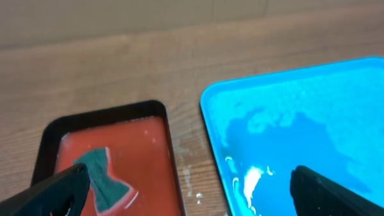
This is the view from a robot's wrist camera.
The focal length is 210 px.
How far ahead, along the approach direction, is the tray at (343, 113) from the gripper fingers?
24.1 cm

How far laterally do the gripper fingers have to travel to be aligned with the tray at (343, 113)?
right by 26.5 cm

